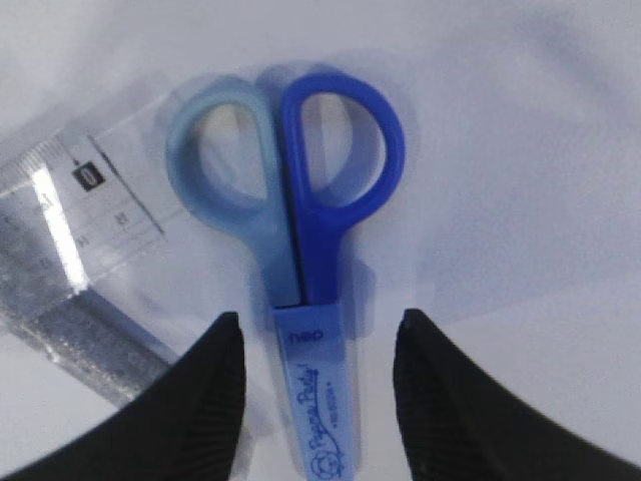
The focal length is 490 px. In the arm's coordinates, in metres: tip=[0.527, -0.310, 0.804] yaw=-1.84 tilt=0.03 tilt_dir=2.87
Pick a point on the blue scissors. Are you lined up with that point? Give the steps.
Blue scissors: pixel (292, 232)
Where the gripper would land: (317, 317)
Offset right in the image ~ -0.006 m
Offset up in the image ~ 0.021 m
Image right, in the arm's axes = (cos(yaw), sin(yaw)) = (cos(-1.84), sin(-1.84)) = (-0.266, -0.964)
Image up, in the arm's axes = (-sin(yaw), cos(yaw)) = (0.964, -0.266)
Move = offset right * image right + offset up * image up = -0.006 * (-0.266, -0.964) + 0.021 * (0.964, -0.266) = (0.022, 0.000) m
New position = tip + move = (0.527, -0.310) + (0.022, 0.000) = (0.549, -0.310) m
Length of the move = sqrt(0.022**2 + 0.000**2) = 0.022 m
Lined up (within 0.02 m)? 0.022 >= 0.02, so no
